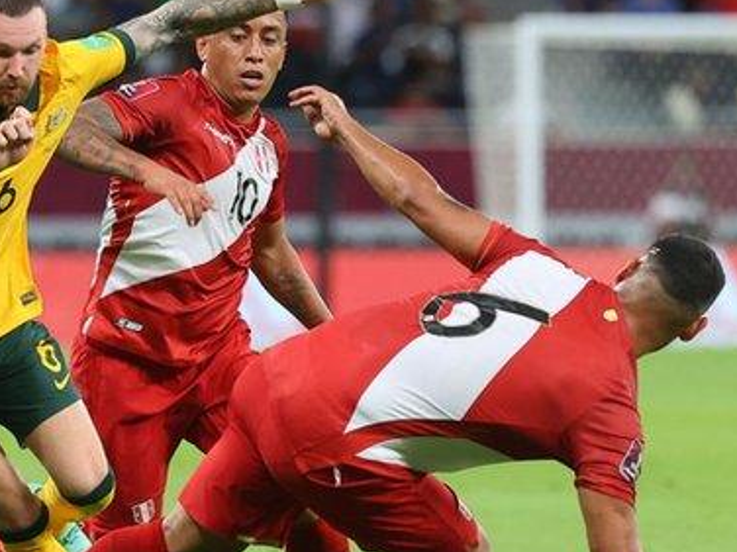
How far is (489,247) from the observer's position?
14.2 metres

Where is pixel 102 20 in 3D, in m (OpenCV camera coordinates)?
(-2.46, -2.37, 44.19)

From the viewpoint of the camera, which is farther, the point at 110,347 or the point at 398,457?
the point at 110,347

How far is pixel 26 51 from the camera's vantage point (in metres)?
15.5

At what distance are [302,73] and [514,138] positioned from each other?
247 cm

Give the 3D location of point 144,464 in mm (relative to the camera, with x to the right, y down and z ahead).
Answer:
(-812, 685, 17253)

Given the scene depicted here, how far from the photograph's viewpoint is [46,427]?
1623cm

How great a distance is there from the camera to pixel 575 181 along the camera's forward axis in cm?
4069

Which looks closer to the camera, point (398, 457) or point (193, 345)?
point (398, 457)

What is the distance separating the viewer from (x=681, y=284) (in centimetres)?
1376

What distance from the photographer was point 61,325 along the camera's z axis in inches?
1481

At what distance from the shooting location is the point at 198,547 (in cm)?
1458

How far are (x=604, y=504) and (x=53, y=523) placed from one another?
405 cm

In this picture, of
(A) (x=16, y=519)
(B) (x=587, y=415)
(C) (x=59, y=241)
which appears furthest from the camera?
(C) (x=59, y=241)

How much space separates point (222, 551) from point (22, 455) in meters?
12.2

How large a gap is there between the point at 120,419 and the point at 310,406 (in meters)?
3.35

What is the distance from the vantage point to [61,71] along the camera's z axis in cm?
1638

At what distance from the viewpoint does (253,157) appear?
697 inches

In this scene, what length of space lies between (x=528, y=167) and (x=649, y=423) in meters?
9.28

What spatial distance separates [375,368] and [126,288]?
3609 mm

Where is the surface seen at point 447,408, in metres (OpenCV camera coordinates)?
(0.23, 0.38, 13.73)

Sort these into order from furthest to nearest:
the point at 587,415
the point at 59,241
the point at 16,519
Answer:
the point at 59,241
the point at 16,519
the point at 587,415

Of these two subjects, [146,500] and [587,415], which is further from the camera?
[146,500]
